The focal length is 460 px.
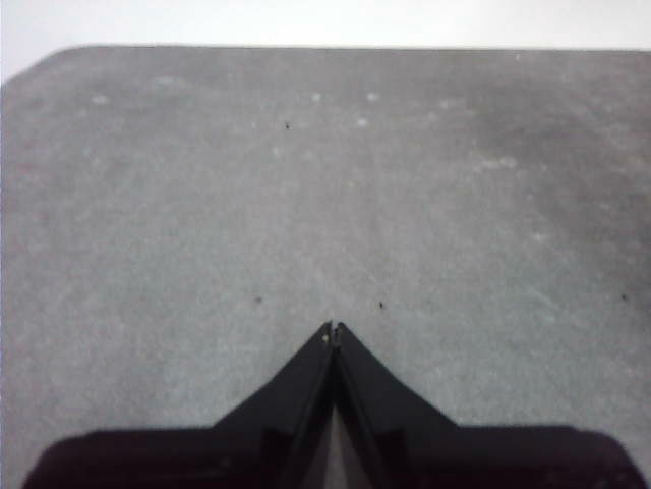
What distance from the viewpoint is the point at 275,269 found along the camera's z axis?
0.294m

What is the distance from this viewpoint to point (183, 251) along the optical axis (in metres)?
0.307

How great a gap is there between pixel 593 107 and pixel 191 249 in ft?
1.483

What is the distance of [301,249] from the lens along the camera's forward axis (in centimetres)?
31.0

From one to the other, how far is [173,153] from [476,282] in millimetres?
285

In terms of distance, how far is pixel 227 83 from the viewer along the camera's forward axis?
0.557 meters

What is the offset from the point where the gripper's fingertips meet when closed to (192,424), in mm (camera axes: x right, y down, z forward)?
(-64, 54, 78)

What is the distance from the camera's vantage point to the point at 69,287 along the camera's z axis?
0.280 metres

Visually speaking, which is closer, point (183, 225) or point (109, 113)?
point (183, 225)

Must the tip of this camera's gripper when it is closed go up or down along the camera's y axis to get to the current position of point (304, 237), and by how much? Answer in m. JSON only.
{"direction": "up", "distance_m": 0.032}

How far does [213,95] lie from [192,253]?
11.20 inches

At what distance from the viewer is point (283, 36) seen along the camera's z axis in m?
0.659

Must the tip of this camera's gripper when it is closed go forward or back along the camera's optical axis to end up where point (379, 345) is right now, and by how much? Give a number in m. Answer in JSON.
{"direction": "forward", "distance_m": 0.113}

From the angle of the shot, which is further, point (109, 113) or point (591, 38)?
point (591, 38)

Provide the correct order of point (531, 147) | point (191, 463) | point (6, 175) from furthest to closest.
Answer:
point (531, 147) → point (6, 175) → point (191, 463)

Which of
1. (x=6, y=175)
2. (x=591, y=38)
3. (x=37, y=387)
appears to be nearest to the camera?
(x=37, y=387)

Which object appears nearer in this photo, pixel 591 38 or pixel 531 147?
pixel 531 147

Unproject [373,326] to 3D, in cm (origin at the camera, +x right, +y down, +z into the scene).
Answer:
(2.2, 4.5, 25.7)

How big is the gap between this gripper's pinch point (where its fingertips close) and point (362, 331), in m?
0.124

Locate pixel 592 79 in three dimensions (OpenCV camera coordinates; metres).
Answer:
(0.319, -0.204, 0.572)

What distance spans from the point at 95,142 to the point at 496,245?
1.193ft

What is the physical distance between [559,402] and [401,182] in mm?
209

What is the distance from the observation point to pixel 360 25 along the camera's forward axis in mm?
650

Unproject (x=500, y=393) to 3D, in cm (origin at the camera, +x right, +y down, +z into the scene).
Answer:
(8.1, 7.2, 22.4)

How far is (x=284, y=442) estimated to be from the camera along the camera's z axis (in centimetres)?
6.8

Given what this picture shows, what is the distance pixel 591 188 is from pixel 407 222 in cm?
16.1

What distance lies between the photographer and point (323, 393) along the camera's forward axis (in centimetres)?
10.7
